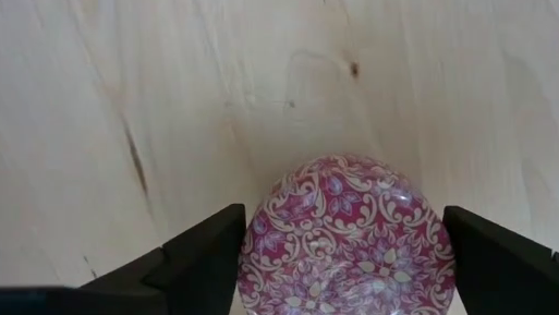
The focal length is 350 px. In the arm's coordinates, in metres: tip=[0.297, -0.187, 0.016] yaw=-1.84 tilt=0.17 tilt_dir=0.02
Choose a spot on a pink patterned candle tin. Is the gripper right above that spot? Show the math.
Pink patterned candle tin: at (347, 253)
Where the gripper would land: (343, 220)
Gap right in the image ≈ 0.001 m
Gap up in the image ≈ -0.002 m
Image right, in the arm's axes = (cos(yaw), sin(yaw)) = (cos(-1.84), sin(-1.84)) = (-0.266, -0.964)
Image up, in the arm's axes = (-sin(yaw), cos(yaw)) = (0.964, -0.266)
Move = gap right × image right + gap up × image up = 0.001 × (-0.266, -0.964) + (-0.002) × (0.964, -0.266) = (-0.002, 0.000) m
Target = tip + move = (0.297, -0.187) + (-0.002, 0.000) = (0.295, -0.187) m
Distance to move = √((-0.002)² + 0.000²) = 0.002 m
Lined up (within 0.02 m)? 0.002 < 0.02, so yes
